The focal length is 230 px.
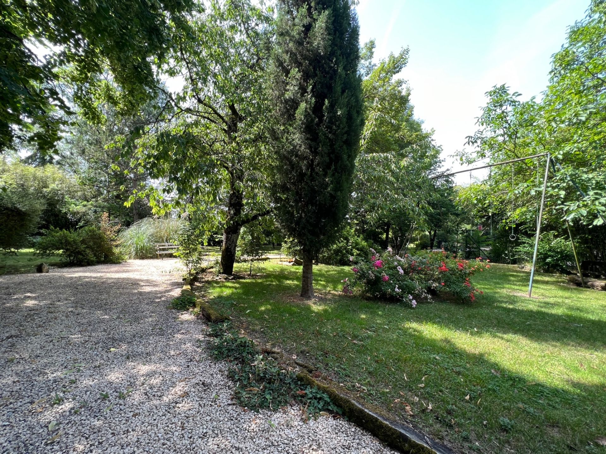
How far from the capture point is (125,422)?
5.67 feet

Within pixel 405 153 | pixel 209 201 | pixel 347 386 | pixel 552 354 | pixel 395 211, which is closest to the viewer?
pixel 347 386

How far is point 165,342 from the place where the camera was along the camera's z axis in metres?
3.03

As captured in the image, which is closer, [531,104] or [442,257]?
[442,257]

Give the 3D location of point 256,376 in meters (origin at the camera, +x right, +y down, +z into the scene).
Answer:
(-0.46, 1.48, 2.30)

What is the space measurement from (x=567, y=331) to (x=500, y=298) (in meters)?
2.03

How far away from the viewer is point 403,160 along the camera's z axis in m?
5.99

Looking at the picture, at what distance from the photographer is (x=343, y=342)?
3.14 m

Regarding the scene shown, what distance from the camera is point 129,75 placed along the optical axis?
399 cm

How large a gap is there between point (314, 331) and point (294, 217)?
2095mm

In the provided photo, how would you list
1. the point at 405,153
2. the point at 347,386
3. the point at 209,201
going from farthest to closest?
the point at 405,153, the point at 209,201, the point at 347,386

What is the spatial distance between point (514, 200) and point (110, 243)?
16.2 m

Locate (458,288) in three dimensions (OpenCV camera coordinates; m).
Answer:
(3.49, 1.37, 5.23)

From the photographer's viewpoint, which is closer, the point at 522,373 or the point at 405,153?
the point at 522,373

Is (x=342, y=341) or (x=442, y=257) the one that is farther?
(x=442, y=257)

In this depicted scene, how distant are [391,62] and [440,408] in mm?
13092

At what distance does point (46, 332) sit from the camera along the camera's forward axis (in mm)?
3133

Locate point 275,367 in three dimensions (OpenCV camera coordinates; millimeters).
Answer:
(-281, 1429, 2371)

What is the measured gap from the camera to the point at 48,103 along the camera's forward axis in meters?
3.89

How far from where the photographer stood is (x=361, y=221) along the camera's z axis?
7473 mm

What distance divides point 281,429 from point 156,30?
519 cm

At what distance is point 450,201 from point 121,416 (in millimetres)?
19793

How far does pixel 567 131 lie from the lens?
7.10 meters
